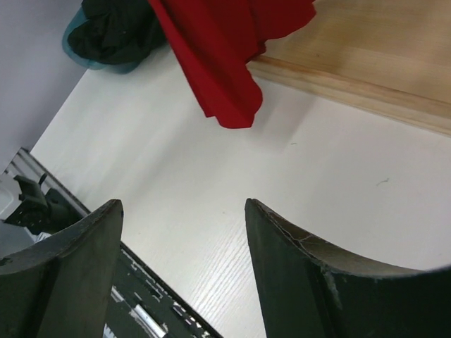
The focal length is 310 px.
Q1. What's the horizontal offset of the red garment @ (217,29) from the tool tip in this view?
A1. right 3.8 centimetres

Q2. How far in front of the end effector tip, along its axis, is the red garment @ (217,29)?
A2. 26.9 centimetres

